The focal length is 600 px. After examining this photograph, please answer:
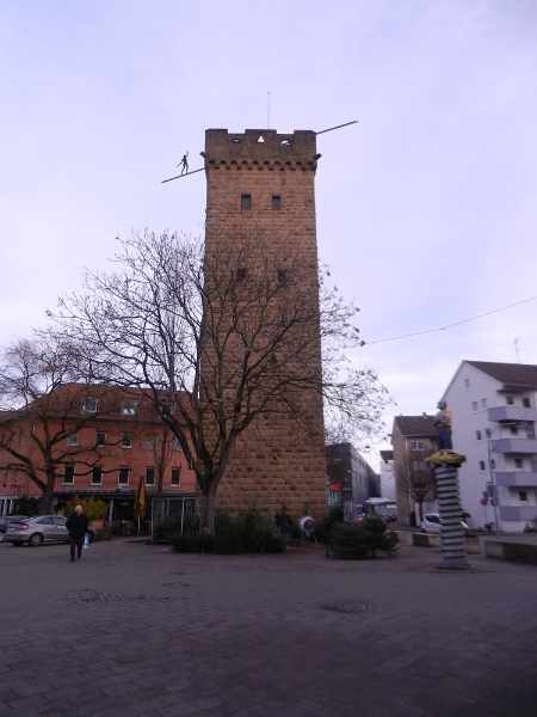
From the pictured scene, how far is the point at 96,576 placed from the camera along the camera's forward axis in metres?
12.8

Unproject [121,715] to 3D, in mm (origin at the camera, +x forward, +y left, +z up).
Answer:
(4262, 1051, -2540)

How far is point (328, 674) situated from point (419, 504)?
2277 inches

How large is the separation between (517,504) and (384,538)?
1258 inches

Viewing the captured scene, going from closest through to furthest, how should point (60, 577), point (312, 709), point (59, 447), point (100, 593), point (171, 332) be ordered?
point (312, 709)
point (100, 593)
point (60, 577)
point (171, 332)
point (59, 447)

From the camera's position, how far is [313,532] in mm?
23078

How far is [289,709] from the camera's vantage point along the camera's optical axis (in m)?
4.47

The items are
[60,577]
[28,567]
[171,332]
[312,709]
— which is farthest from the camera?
[171,332]

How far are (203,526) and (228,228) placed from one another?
14169mm

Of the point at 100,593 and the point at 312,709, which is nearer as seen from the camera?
the point at 312,709

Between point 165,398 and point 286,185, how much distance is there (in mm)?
14098

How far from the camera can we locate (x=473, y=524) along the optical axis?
5172cm

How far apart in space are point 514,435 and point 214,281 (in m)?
35.2

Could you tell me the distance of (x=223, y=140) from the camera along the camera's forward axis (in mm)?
30562

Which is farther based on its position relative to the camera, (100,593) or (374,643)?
(100,593)

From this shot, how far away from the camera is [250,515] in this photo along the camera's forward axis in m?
20.3

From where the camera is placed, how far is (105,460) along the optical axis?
47844 mm

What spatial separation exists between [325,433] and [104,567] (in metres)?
12.0

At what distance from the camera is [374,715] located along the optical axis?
438 cm

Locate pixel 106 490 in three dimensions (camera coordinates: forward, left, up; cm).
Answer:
(4625, 1251, -1020)

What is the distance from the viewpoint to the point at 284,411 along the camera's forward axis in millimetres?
21672

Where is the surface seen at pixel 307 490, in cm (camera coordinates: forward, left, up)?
(2602, -169, -574)
